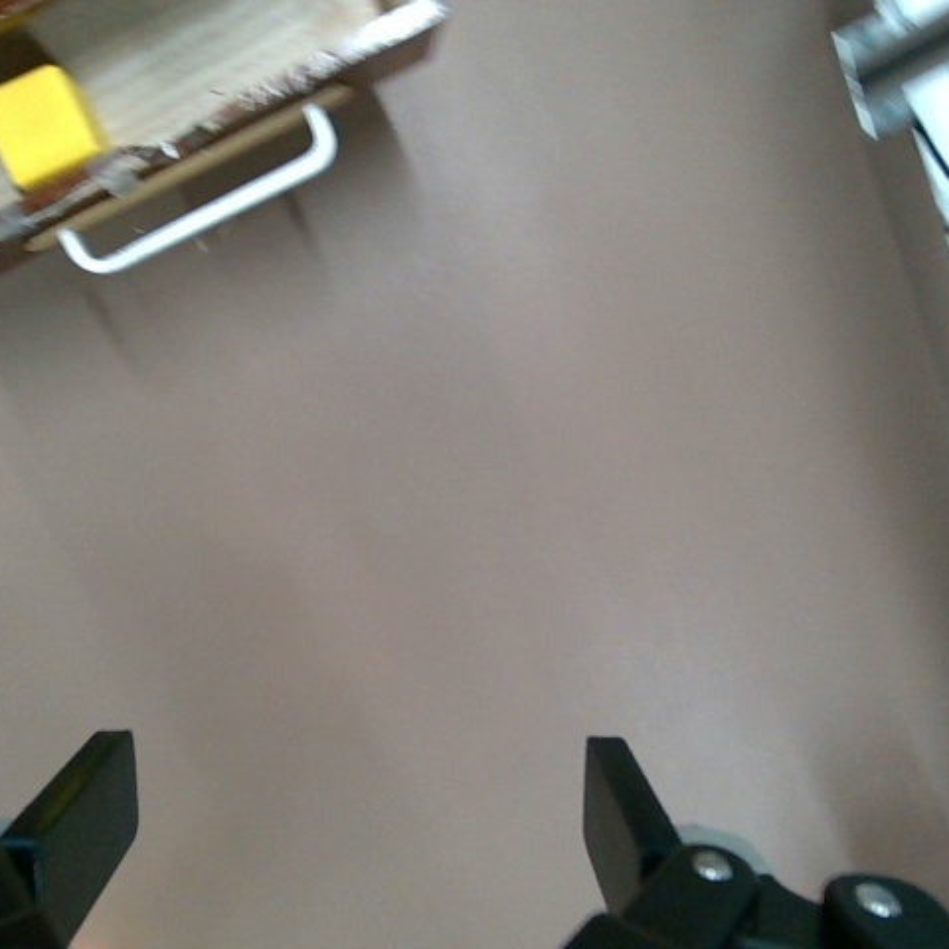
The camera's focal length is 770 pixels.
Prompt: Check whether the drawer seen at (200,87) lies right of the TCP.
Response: no

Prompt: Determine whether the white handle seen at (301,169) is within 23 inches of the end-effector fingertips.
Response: yes

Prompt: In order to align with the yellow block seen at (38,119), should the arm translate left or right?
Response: left

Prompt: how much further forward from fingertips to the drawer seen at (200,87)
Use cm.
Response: 33.0 centimeters

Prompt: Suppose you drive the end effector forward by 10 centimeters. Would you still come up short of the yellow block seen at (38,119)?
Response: yes

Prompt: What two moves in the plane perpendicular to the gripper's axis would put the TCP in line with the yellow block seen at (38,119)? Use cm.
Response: left 19.4 centimeters / up 22.5 centimeters

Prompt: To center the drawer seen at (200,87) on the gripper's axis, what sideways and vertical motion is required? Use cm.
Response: left 11.8 centimeters / up 26.0 centimeters

